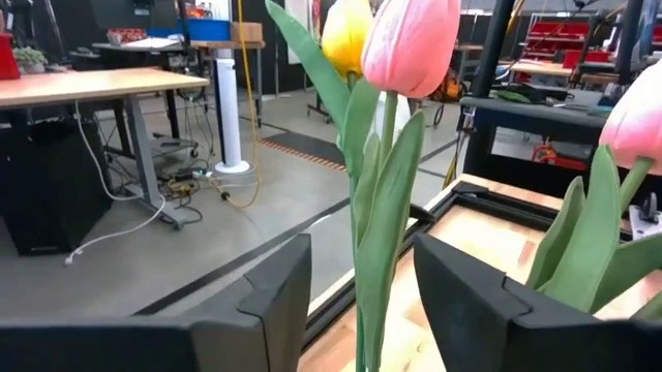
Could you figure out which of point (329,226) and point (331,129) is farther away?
I'd go with point (331,129).

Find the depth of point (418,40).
I'd estimate 0.12 m.

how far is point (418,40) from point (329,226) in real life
Close to 2.07 m.

